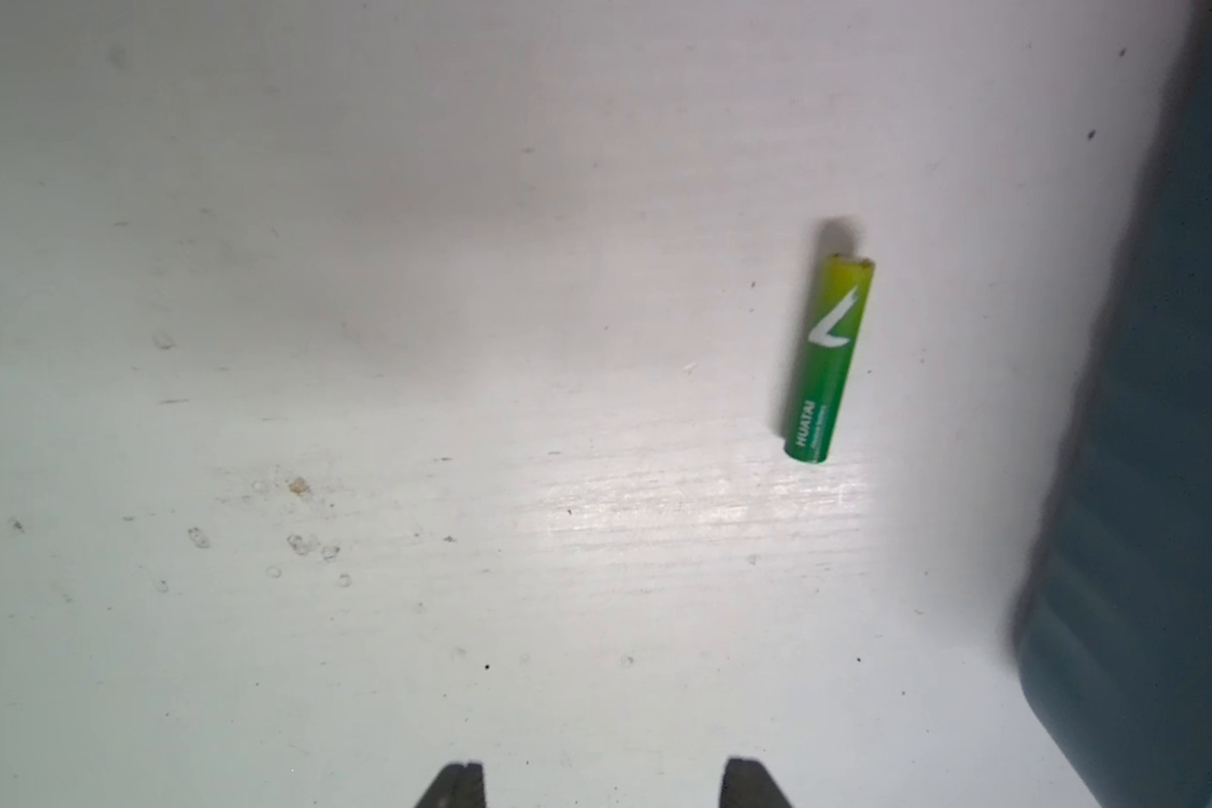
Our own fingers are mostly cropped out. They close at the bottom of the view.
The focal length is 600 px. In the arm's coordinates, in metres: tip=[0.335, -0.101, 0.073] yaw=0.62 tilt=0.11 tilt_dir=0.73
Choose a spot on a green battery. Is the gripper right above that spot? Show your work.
Green battery: pixel (845, 275)
Going straight down, the gripper lands at: (582, 548)
Offset right in the picture ≈ 0.053 m
Offset up in the picture ≈ 0.064 m
Picture right, in the arm's axes = (cos(yaw), sin(yaw)) = (cos(0.62), sin(0.62)) = (0.814, 0.581)
Picture up, in the arm's axes = (-sin(yaw), cos(yaw)) = (-0.581, 0.814)
Move = offset right × picture right + offset up × picture up = 0.053 × (0.814, 0.581) + 0.064 × (-0.581, 0.814) = (0.006, 0.083) m
New position = tip + move = (0.335, -0.101) + (0.006, 0.083) = (0.341, -0.018) m
Distance to move = √(0.006² + 0.083²) = 0.083 m
Lined up (within 0.02 m)? 0.083 ≥ 0.02, so no
